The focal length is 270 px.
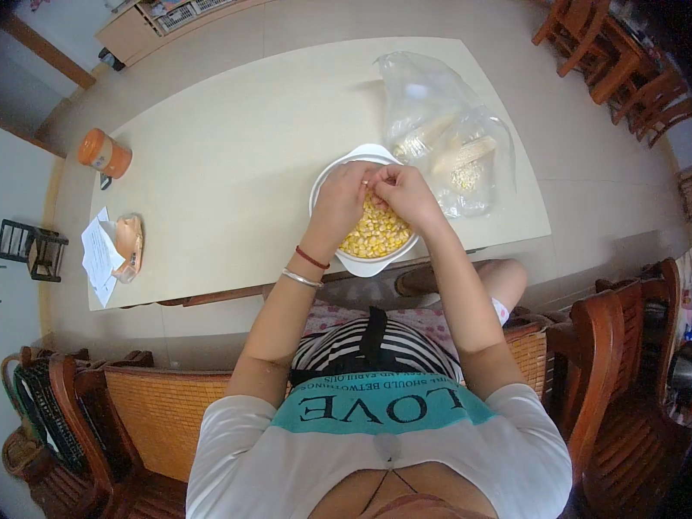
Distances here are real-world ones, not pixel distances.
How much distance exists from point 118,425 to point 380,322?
113.9cm

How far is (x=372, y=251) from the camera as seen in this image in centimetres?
39.5

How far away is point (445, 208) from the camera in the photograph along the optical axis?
437mm

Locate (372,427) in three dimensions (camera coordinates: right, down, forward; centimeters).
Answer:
(3.0, 16.9, 22.9)

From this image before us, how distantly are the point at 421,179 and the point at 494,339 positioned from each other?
0.246m

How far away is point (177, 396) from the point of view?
1.990 ft

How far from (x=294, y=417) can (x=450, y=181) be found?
0.459 metres

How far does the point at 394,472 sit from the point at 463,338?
223 millimetres

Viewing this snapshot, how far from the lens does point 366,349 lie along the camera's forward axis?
35.0 cm

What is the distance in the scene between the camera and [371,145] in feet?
1.254

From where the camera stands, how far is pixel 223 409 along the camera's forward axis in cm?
22.9

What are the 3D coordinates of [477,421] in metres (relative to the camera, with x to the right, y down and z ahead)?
(0.136, 0.160, 0.205)

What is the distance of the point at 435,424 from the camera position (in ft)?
0.720

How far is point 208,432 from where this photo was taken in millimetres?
200

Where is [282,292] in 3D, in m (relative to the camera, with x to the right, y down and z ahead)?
(-0.083, 0.044, 0.341)

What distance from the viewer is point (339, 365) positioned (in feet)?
1.158
